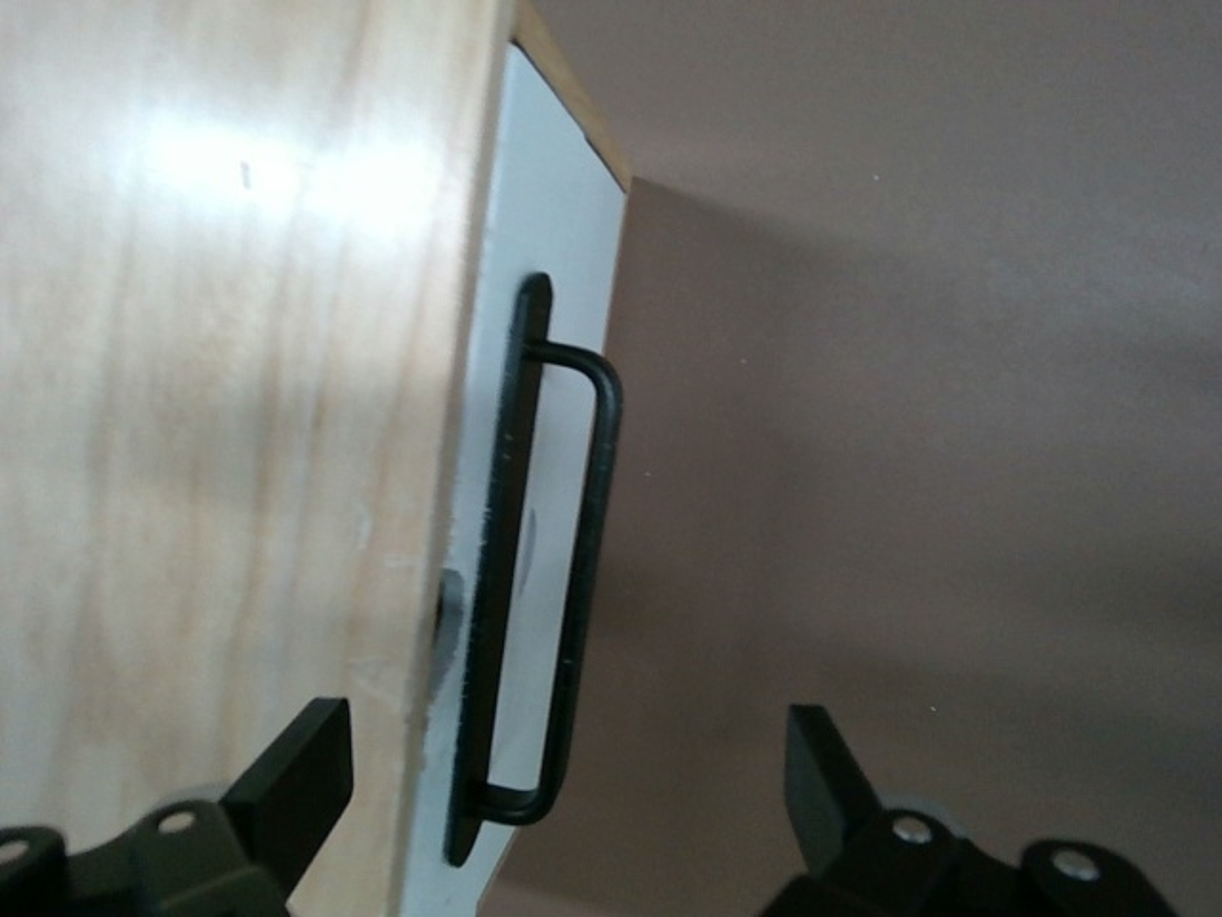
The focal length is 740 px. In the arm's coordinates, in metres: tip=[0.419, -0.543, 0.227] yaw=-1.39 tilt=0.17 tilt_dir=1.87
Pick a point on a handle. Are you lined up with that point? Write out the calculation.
Handle: at (478, 801)
Where the gripper would land: (672, 534)
Offset right in the picture ~ -0.050 m
Offset up in the picture ~ -0.058 m
Picture right, in the arm's axes = (cos(yaw), sin(yaw)) = (cos(-1.39), sin(-1.39)) = (0.180, -0.984)
Picture up, in the arm's axes = (-sin(yaw), cos(yaw)) = (0.984, 0.180)
Move = offset right * picture right + offset up * picture up = -0.050 * (0.180, -0.984) + (-0.058) * (0.984, 0.180) = (-0.066, 0.039) m
New position = tip + move = (0.419, -0.543) + (-0.066, 0.039) = (0.353, -0.504) m
Length of the move = sqrt((-0.066)**2 + 0.039**2) = 0.077 m
Lined up (within 0.02 m)? 0.077 >= 0.02, so no
